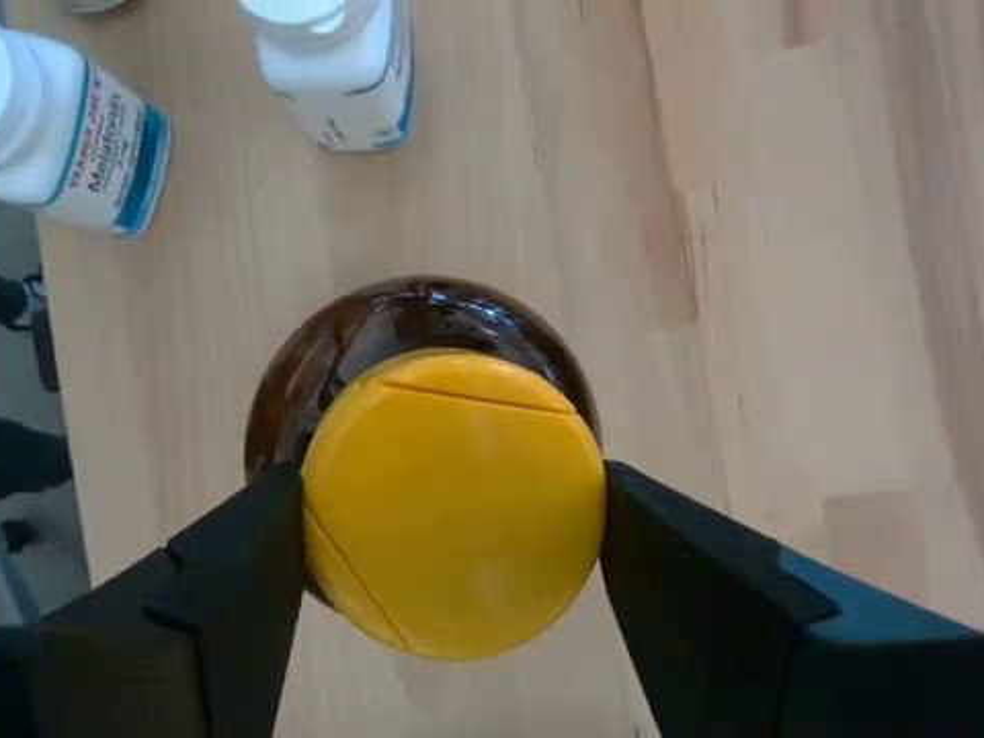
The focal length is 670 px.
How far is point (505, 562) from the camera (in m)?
0.10
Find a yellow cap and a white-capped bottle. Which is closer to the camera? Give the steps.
Yellow cap: pixel (452, 462), depth ~ 9.6 cm
White-capped bottle: pixel (52, 140), depth ~ 19.2 cm
Depths: 9.6 < 19.2
Closer: yellow cap
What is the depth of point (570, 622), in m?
0.23
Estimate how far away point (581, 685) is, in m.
0.23
